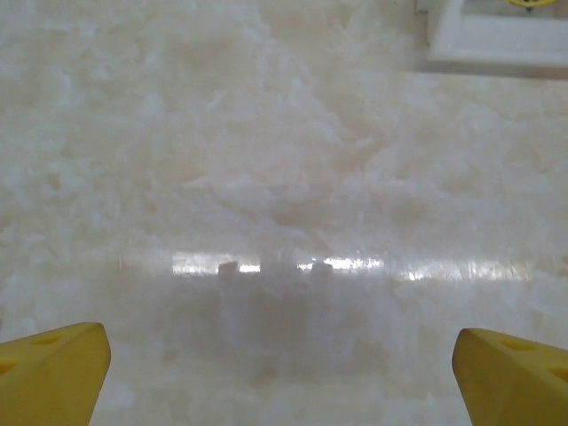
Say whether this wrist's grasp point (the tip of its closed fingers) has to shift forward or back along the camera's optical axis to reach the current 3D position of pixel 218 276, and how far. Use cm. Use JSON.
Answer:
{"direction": "forward", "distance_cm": 16.2}

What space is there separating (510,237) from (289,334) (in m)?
0.18

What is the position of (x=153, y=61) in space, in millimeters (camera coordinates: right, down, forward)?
(-97, -120, 270)

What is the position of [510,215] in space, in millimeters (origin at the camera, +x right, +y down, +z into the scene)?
(176, -1, 261)

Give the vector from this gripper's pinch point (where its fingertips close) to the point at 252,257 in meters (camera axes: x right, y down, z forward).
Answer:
(-0.020, -0.003, 0.164)

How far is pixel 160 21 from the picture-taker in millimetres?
273

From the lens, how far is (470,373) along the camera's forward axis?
0.287 ft

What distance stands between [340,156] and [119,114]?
0.17 m

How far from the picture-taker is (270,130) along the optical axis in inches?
10.46

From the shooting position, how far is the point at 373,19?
0.898ft

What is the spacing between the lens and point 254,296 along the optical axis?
25.5 centimetres

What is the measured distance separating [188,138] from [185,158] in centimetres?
1.6

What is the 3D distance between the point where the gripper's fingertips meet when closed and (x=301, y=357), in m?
0.17

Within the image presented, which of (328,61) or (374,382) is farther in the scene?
(328,61)

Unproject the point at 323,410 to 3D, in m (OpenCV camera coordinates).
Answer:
(0.032, 0.139, 0.248)

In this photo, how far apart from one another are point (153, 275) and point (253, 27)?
8.08 inches

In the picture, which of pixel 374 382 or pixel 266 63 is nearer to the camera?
pixel 374 382

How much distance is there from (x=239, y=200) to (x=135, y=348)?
13.1 centimetres

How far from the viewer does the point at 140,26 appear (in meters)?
0.27

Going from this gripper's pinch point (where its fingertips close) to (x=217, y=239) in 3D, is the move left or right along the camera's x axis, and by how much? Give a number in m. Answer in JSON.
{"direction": "left", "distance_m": 0.045}

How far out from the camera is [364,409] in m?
0.25

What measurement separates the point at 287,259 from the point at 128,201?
4.98 inches

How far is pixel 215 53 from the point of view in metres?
0.27

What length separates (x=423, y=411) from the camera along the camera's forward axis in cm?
24.8
